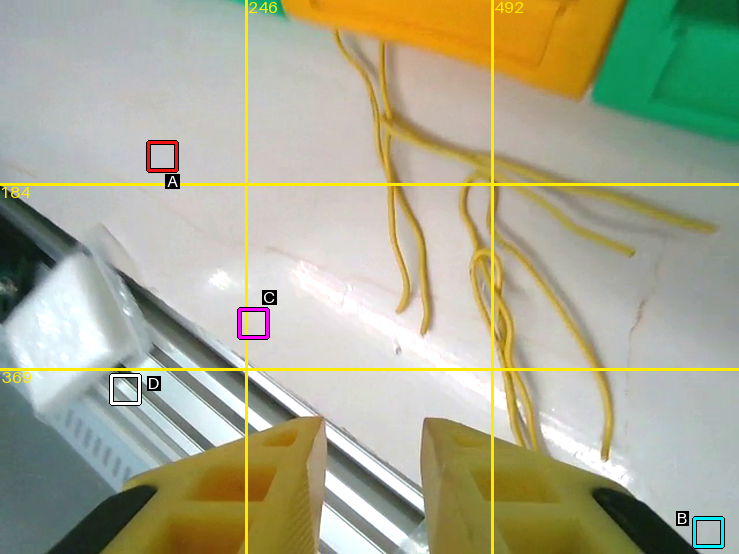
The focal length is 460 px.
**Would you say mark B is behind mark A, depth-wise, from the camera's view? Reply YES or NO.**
NO.

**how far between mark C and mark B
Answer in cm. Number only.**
21.4

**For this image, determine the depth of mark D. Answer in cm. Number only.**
30.0

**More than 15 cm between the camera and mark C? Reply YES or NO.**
YES.

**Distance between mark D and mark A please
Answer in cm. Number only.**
15.6

